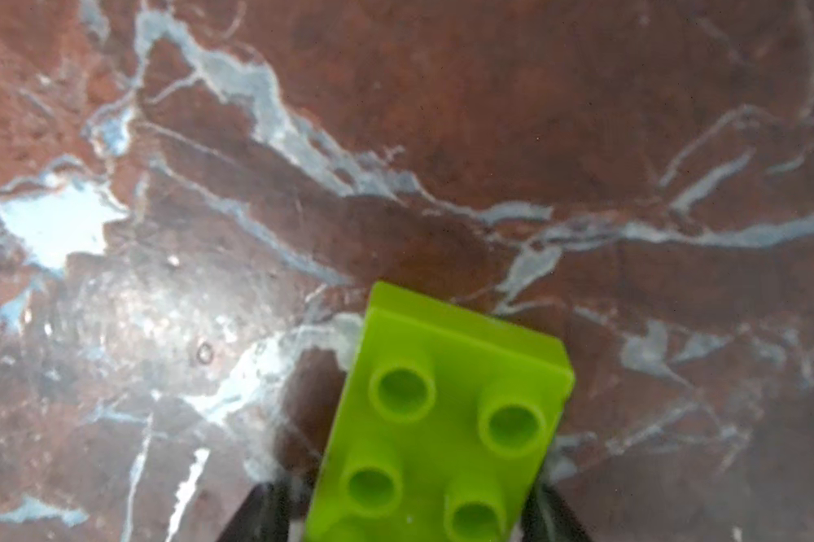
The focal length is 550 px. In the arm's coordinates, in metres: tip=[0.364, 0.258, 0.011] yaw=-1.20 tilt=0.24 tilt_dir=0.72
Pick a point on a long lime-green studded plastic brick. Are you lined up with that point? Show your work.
Long lime-green studded plastic brick: pixel (452, 416)
Going straight down, the gripper lands at: (404, 504)
Error right in the image ≈ 0.007 m
Error up in the image ≈ 0.022 m
Image right, in the arm's axes = (cos(yaw), sin(yaw)) = (cos(-1.20), sin(-1.20)) = (0.362, -0.932)
Image up, in the arm's axes = (-sin(yaw), cos(yaw)) = (0.932, 0.362)
Move = error right × image right + error up × image up = 0.007 × (0.362, -0.932) + 0.022 × (0.932, 0.362) = (0.023, 0.001) m
Goal = tip + move = (0.364, 0.258) + (0.023, 0.001) = (0.387, 0.259) m
Length of the move = √(0.023² + 0.001²) = 0.023 m
Lined up (within 0.02 m)? 0.023 ≥ 0.02, so no
